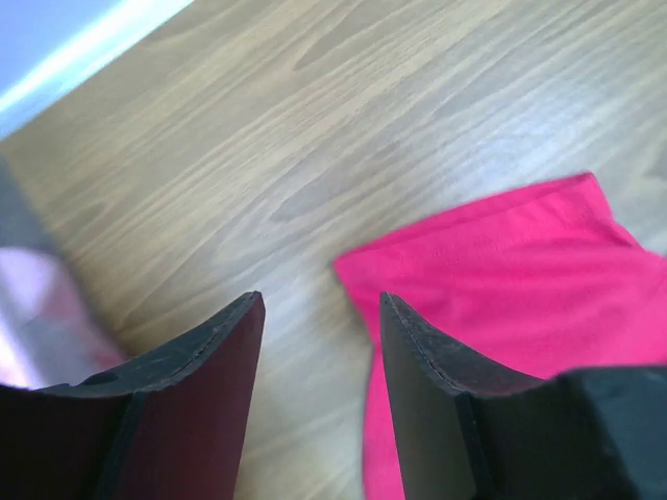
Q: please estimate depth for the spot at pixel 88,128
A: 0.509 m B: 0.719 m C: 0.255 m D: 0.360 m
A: C
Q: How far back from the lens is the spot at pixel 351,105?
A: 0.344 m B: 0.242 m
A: B
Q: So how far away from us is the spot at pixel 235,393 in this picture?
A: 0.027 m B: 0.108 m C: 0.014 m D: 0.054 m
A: B
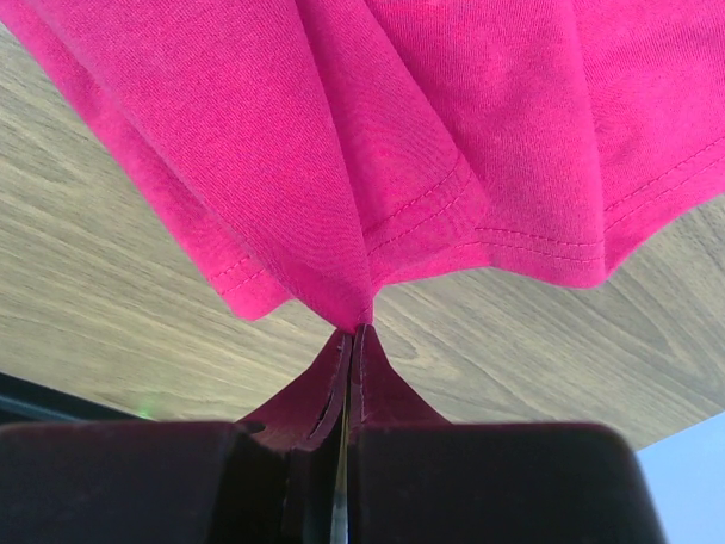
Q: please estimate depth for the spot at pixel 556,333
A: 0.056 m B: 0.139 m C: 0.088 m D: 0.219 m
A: D
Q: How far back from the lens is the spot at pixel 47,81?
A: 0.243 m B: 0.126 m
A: B
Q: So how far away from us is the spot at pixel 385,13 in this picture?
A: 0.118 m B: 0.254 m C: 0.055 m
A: A
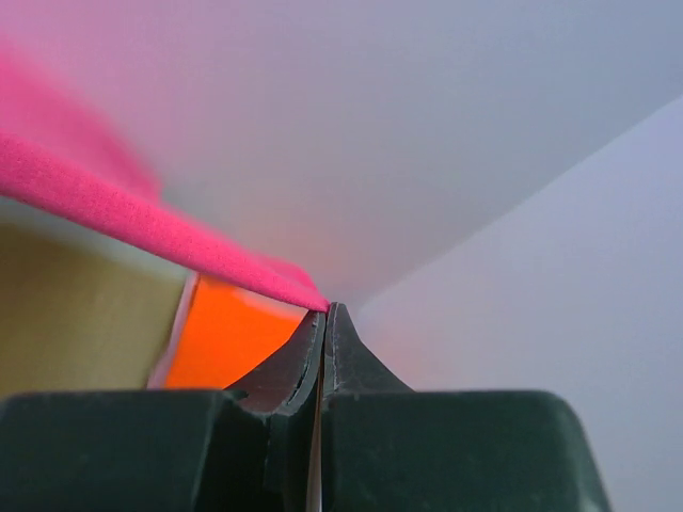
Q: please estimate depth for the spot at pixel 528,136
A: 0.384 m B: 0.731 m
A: A
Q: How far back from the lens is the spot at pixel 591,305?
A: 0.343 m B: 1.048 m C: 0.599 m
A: A
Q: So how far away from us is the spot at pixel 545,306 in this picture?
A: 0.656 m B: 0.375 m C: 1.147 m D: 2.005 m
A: B
